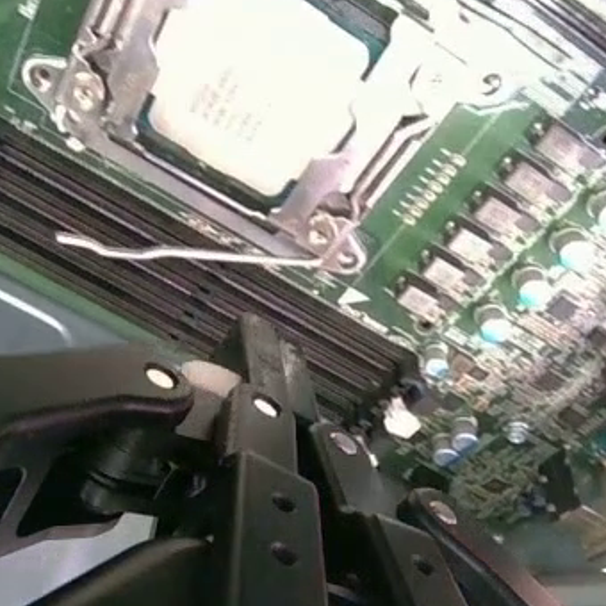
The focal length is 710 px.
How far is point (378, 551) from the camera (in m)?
0.094
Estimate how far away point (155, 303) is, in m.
0.218
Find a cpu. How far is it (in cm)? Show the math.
Location: (253, 81)
Endpoints: (166, 25), (339, 136)
Size in the image = sqrt((339 - 166)**2 + (136 - 25)**2) = 206 px
Physical size ~ 4.8 cm
Distance from the camera = focal length * physical size / size in the image = 710 * 4.8 / 206 = 16.5 cm
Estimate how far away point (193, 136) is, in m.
0.176
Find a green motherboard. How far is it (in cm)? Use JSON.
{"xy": [535, 417], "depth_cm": 22.7}
